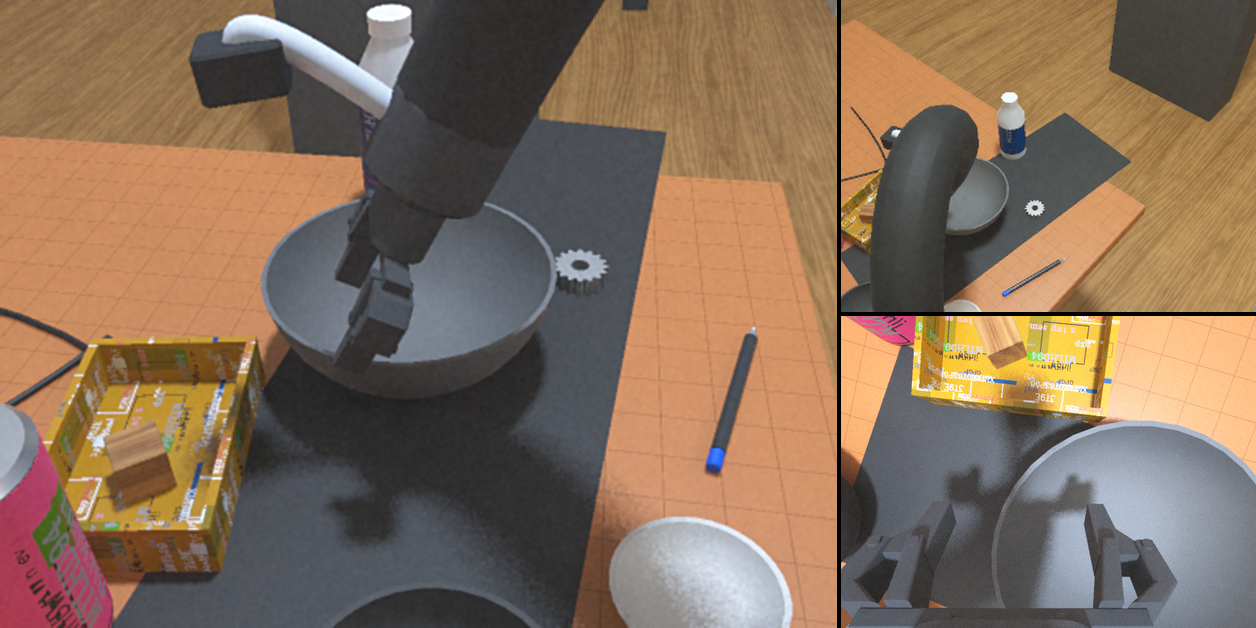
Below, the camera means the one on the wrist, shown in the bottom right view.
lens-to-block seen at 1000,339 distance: 16.2 cm
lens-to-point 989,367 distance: 19.1 cm
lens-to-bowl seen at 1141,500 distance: 19.3 cm
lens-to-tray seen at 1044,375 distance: 18.9 cm
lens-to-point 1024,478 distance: 13.6 cm
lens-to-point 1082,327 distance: 18.5 cm
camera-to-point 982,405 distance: 17.8 cm
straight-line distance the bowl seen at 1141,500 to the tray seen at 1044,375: 13.2 cm
